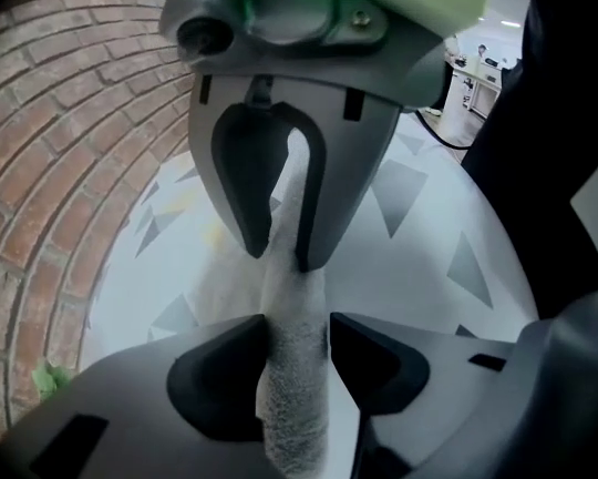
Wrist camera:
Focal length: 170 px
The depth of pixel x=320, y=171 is 7.9 centimeters.
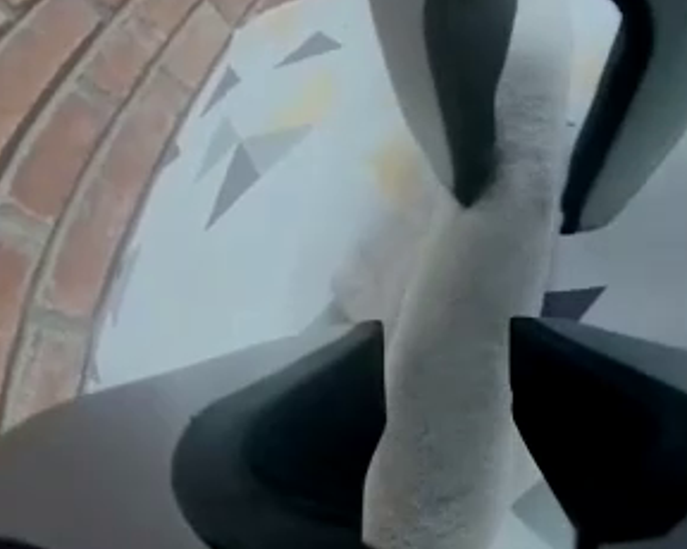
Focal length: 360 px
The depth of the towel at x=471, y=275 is 11.7 centimeters.
